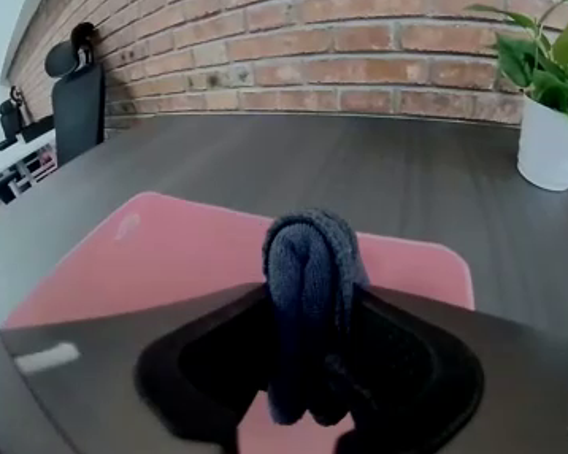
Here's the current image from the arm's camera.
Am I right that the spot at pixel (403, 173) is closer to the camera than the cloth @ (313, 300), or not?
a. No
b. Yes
a.
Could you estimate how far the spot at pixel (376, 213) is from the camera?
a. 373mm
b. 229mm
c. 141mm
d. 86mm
b.
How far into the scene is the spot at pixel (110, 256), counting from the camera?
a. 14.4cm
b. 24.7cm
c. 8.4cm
b.
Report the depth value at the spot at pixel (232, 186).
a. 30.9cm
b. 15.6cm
a.
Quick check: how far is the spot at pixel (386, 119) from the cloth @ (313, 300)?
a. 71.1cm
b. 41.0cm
b.
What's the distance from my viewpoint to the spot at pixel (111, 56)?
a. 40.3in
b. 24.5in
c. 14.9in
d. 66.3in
b.
